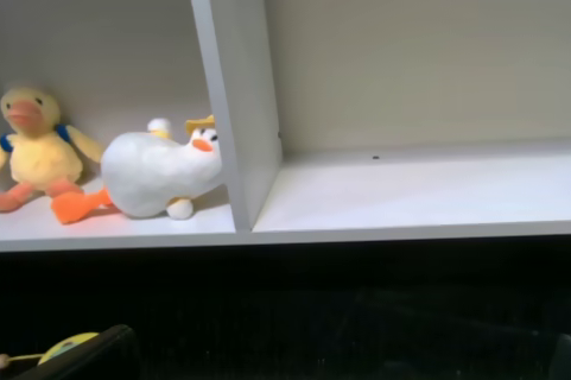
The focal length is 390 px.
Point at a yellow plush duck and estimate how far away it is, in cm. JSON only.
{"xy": [45, 162], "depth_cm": 40.9}
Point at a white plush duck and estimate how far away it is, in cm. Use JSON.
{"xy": [162, 172], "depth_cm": 33.0}
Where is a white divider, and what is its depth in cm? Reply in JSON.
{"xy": [233, 31], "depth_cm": 29.3}
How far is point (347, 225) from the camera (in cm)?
31.8
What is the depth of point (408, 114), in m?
0.467
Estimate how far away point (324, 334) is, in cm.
33.2
